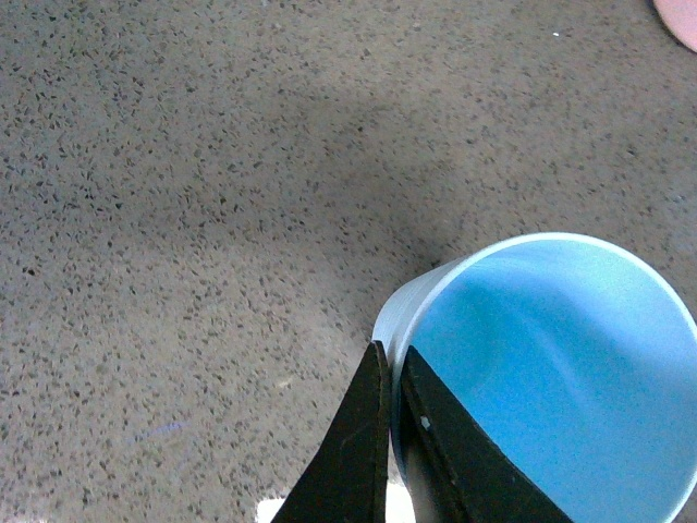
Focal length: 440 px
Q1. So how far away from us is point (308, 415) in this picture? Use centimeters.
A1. Depth: 19.0 cm.

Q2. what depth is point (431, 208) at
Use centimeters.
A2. About 20.6 cm from the camera.

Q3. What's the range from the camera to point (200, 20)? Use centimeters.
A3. 18.6 cm, roughly.

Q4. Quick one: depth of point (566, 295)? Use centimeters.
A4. Roughly 13.0 cm.

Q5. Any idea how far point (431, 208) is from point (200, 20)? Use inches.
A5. Roughly 5.2 in in a straight line.

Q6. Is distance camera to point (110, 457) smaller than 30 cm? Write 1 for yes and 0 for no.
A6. 1

